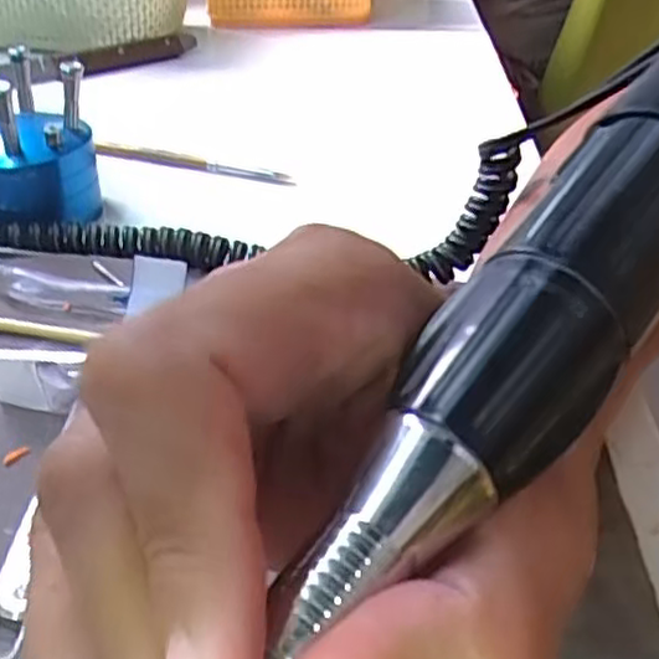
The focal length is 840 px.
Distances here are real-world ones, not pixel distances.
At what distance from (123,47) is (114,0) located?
3.4 centimetres

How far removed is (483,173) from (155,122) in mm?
349

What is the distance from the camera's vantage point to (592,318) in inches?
4.94

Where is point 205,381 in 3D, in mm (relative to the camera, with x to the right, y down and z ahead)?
(-15, 6, 104)

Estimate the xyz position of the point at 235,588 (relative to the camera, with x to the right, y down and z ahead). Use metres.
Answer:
(-0.011, 0.031, 0.101)

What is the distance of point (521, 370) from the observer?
121 millimetres

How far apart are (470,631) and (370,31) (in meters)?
0.572

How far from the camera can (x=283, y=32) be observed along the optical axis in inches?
24.28

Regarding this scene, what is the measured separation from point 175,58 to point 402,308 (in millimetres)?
474

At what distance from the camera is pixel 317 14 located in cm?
62.4

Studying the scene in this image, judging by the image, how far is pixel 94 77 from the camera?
536mm

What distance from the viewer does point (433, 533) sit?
0.382ft

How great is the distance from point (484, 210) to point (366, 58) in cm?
38.9

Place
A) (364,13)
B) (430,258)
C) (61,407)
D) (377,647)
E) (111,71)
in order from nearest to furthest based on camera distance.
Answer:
(377,647)
(61,407)
(430,258)
(111,71)
(364,13)

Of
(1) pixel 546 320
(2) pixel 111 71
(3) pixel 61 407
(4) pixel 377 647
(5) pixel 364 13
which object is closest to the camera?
(4) pixel 377 647

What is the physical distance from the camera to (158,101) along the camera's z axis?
1.857 feet

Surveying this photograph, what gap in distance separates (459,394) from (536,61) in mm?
1065

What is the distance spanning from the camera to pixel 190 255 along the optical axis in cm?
32.6

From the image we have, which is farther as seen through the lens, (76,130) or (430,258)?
(76,130)

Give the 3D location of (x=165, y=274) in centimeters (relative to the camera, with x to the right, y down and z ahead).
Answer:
(-5.8, -1.9, 29.4)

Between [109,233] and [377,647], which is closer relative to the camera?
[377,647]

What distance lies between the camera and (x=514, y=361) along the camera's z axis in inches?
4.80

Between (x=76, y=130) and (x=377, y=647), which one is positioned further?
(x=76, y=130)
